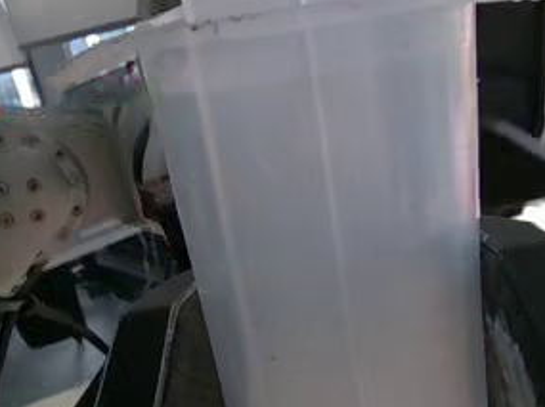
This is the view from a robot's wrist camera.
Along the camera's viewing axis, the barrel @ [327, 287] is seventy-seven millimetres out.
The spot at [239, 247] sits seventy-seven millimetres from the camera.
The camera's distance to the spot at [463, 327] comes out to eighty-one millimetres.
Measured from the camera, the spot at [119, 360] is seventy-five millimetres away.
